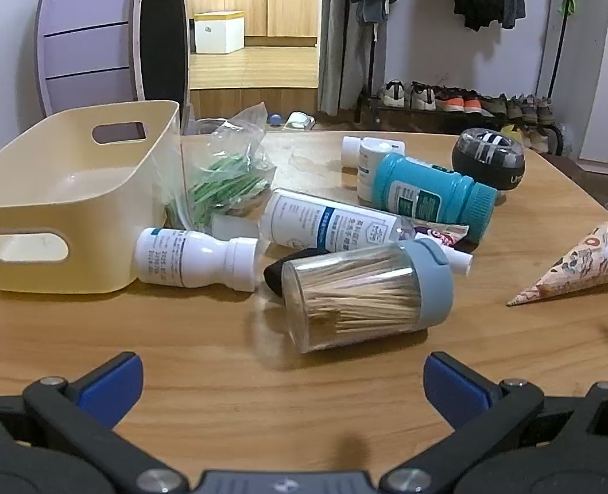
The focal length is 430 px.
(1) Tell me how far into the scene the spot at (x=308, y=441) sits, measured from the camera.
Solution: The range from the camera to the spot at (x=308, y=441) is 17.5 cm.
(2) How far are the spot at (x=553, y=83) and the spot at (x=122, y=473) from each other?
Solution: Going straight from the spot at (x=553, y=83) to the spot at (x=122, y=473) covers 246.9 cm.
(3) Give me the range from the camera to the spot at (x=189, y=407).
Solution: The camera sees the spot at (x=189, y=407) at a depth of 18.6 cm.
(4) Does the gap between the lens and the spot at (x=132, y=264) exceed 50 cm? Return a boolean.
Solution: false
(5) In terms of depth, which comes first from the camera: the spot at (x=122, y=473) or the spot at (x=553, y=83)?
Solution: Comparing the spot at (x=122, y=473) with the spot at (x=553, y=83), the nearer to the camera is the spot at (x=122, y=473).
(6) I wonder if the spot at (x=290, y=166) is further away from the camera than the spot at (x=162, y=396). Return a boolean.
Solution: true
